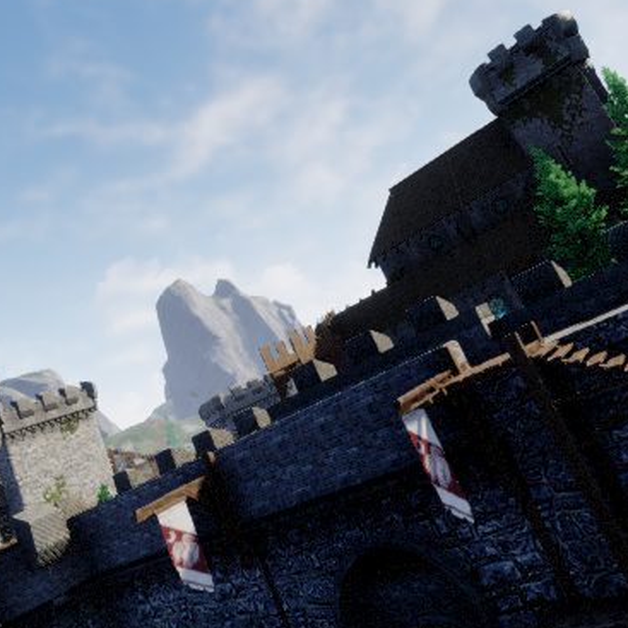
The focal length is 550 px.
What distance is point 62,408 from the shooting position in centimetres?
6182

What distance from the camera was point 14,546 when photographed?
23.8m

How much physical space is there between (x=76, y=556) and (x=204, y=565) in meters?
9.66

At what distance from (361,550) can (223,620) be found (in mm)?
7474

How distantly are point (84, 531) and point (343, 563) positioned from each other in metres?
13.0

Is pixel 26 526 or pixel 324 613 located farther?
pixel 26 526

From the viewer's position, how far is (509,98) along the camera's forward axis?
38397 millimetres

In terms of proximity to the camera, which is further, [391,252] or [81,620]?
[391,252]

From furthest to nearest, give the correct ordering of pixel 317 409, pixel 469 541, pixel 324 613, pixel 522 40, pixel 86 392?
pixel 86 392, pixel 522 40, pixel 324 613, pixel 317 409, pixel 469 541

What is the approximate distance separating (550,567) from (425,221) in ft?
108

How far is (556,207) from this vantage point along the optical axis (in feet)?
107

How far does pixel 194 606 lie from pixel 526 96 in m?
37.3

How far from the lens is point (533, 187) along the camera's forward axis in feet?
128

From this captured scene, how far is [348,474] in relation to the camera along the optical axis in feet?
55.8

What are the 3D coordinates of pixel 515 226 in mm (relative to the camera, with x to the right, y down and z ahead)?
(14581, -6436, 38149)

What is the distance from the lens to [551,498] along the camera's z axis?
14.1 meters

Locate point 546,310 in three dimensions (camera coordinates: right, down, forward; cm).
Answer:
(728, -20, 1679)

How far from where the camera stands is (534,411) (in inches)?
553

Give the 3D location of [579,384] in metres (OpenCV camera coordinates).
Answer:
(6.51, 1.62, 13.34)

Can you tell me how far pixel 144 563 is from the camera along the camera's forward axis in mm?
23239

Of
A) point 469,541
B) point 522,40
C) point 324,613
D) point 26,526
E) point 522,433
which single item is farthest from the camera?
point 522,40

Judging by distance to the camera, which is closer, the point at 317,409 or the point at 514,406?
the point at 514,406

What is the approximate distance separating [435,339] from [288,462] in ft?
20.7
